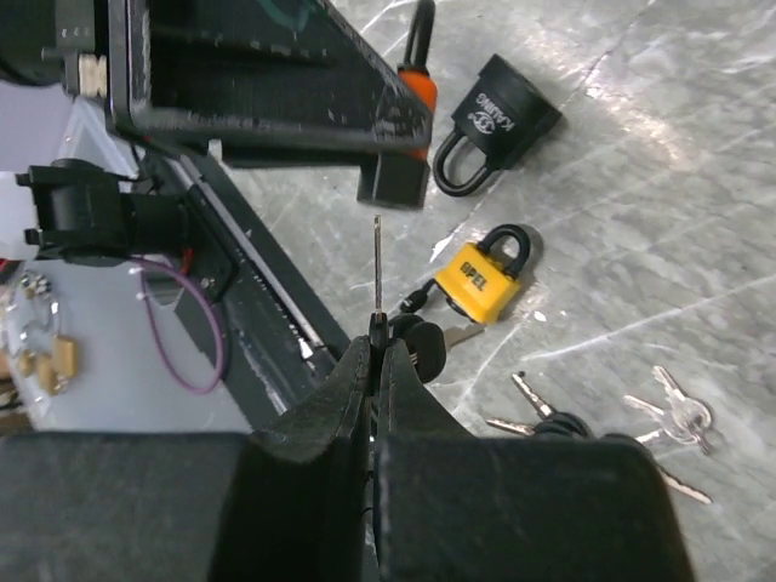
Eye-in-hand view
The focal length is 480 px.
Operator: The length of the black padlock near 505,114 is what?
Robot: 8.7 centimetres
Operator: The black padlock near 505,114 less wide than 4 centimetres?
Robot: no
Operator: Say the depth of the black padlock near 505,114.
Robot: 29.2 centimetres
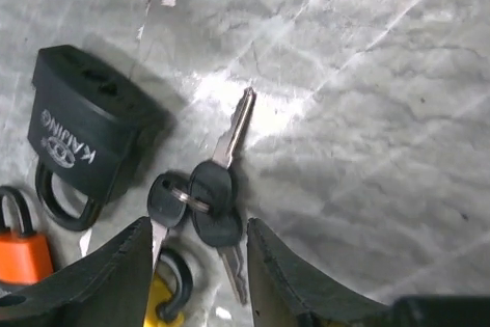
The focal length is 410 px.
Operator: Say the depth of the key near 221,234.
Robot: 17.3 centimetres
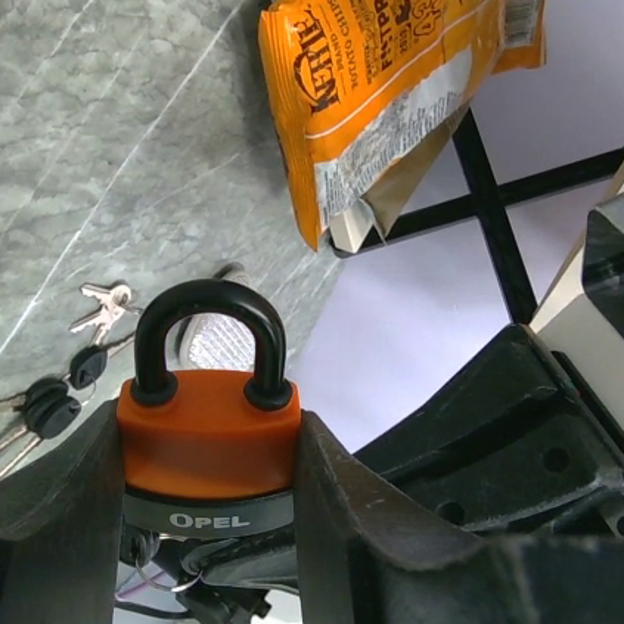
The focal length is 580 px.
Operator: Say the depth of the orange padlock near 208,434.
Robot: 12.7 centimetres
